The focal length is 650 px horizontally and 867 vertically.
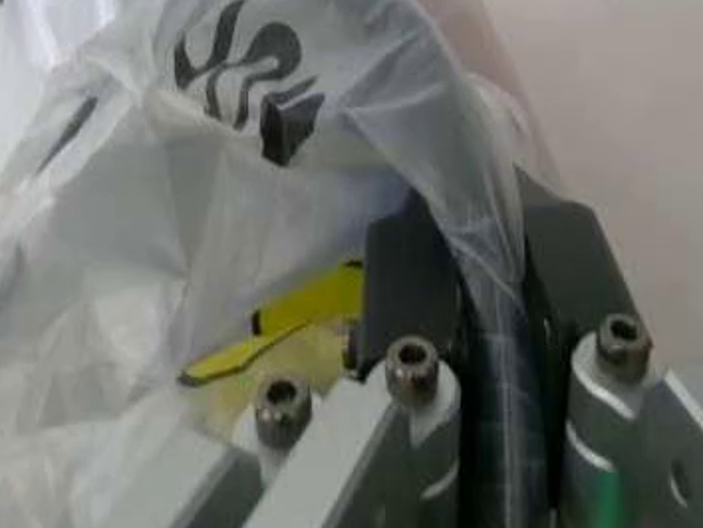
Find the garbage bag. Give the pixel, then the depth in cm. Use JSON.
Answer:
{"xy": [261, 128], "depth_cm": 13.1}

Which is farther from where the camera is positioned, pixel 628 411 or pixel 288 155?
pixel 288 155

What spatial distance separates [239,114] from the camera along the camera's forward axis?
5.29 inches

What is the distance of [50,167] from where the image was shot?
0.547ft

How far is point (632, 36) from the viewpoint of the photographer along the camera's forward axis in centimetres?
37.6

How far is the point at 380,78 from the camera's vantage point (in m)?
0.116

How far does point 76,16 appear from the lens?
0.990ft

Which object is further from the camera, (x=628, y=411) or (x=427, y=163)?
(x=427, y=163)

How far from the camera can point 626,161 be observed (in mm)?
408

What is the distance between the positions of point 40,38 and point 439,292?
0.939 ft

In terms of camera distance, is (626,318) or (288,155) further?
(288,155)

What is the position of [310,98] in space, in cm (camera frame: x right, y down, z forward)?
(-0.8, -2.4, 12.2)

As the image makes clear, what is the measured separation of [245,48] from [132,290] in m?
0.064

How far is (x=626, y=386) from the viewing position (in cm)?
8.3

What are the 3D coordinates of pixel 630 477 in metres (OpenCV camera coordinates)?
(0.037, 0.021, 0.084)

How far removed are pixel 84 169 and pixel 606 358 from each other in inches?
4.99

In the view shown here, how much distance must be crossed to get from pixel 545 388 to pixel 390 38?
5.6cm

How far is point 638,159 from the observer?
407mm
